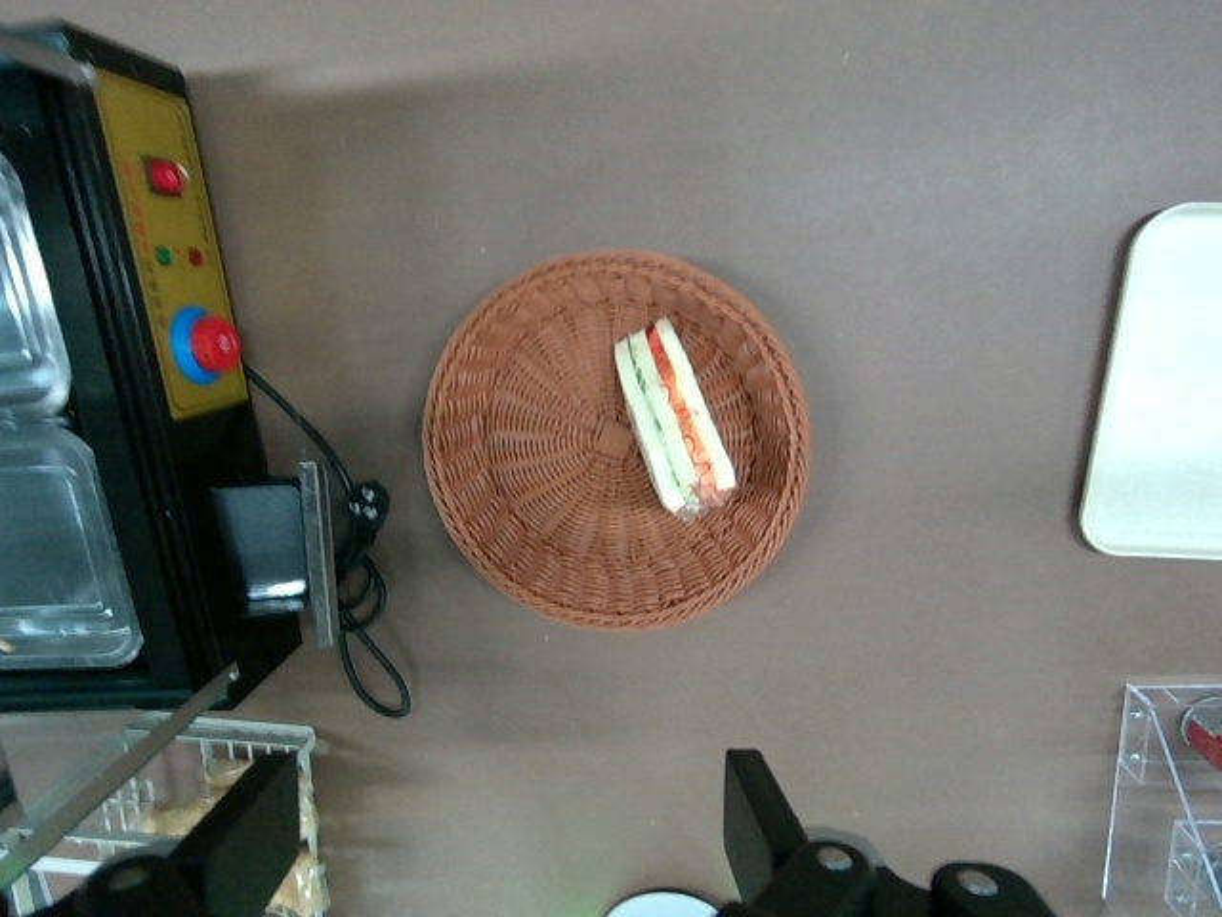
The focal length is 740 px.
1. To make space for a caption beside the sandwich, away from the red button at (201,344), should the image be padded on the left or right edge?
right
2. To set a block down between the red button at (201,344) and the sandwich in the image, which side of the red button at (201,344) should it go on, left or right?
right
